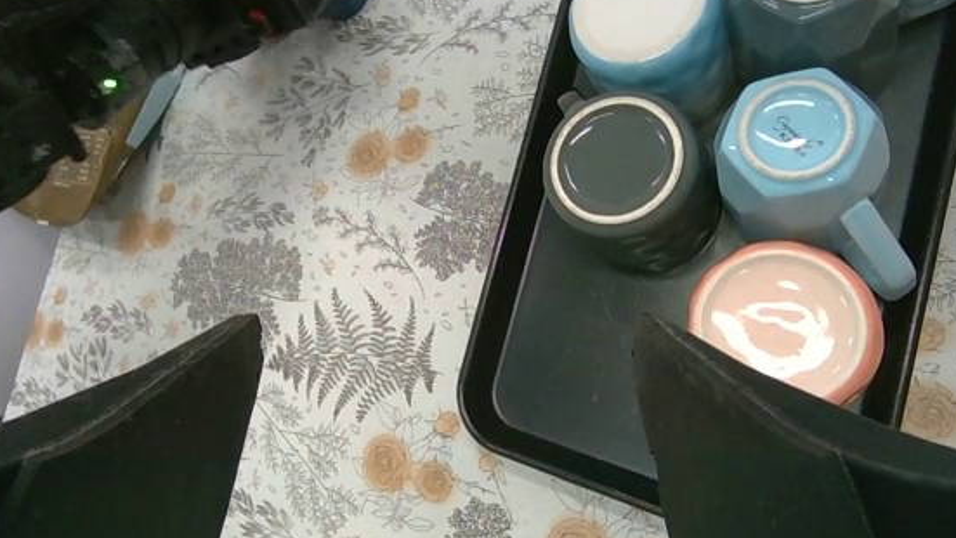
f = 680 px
To line up with the pink mug @ (781, 306), the gripper should sidestep right.
Since the tray @ (545, 380) won't move, the pale blue mug @ (804, 150) must go to the left in the image to meet it.
Vertical direction of the tray @ (545, 380) from the pale blue mug @ (804, 150) in the frame: down
Vertical direction of the pale blue mug @ (804, 150) from the pink mug @ (781, 306) in the frame: up
In distance from the camera, the tray @ (545, 380) compared with the pale blue mug @ (804, 150) is farther.
